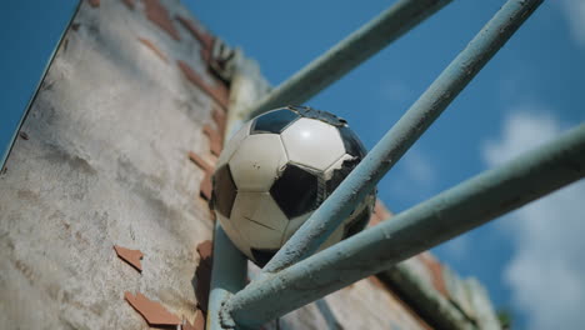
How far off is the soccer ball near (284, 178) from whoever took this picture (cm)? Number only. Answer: 113.0
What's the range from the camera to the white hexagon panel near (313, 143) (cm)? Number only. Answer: 116.0
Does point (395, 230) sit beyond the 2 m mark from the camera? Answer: No.
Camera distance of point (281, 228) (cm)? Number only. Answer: 113.5
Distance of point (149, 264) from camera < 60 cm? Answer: No.
